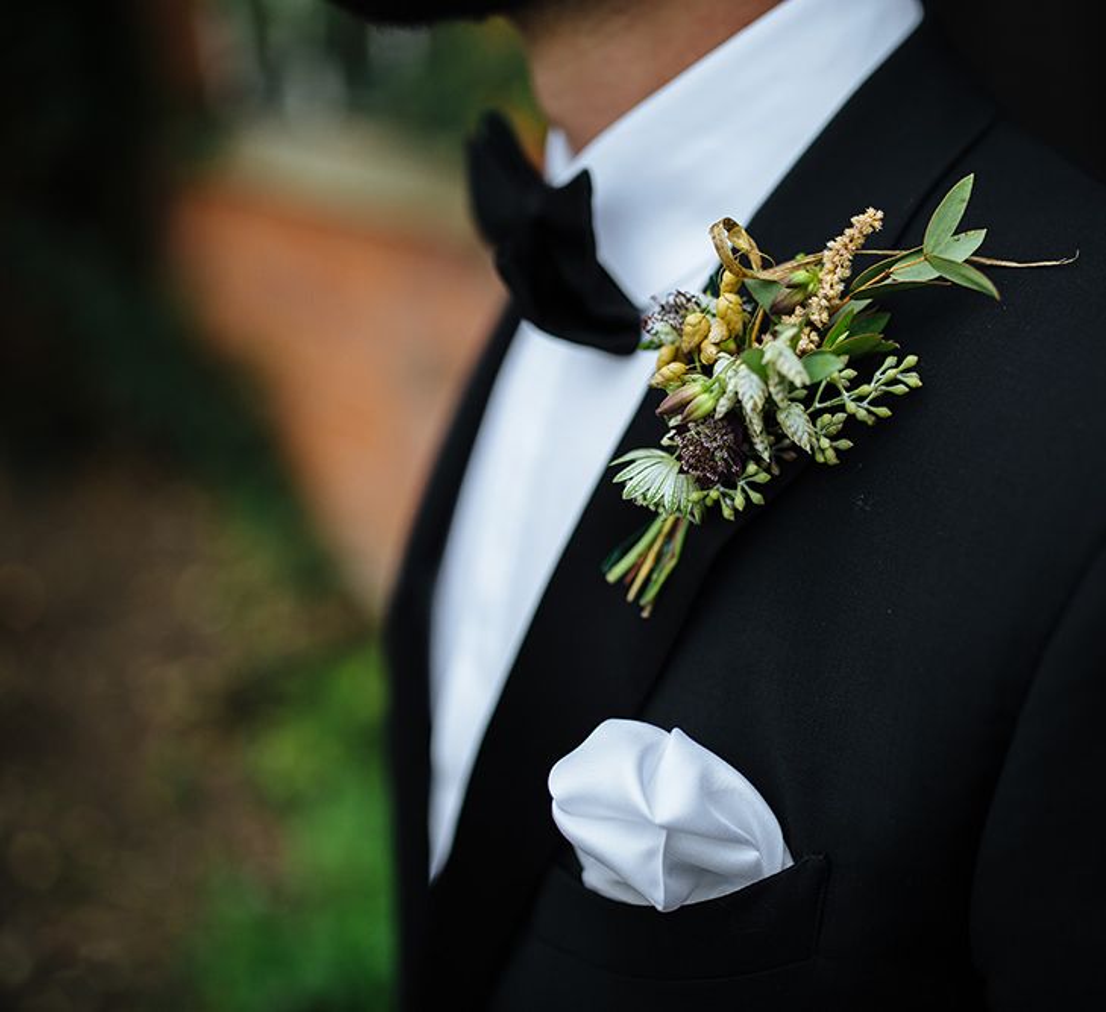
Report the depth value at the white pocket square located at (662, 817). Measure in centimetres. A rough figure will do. 53 cm
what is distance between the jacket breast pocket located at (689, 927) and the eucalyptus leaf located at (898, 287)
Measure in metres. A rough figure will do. 0.21 m
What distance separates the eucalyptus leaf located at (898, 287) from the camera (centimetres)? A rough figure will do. 54 cm
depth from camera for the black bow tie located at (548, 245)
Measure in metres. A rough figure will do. 0.66 m
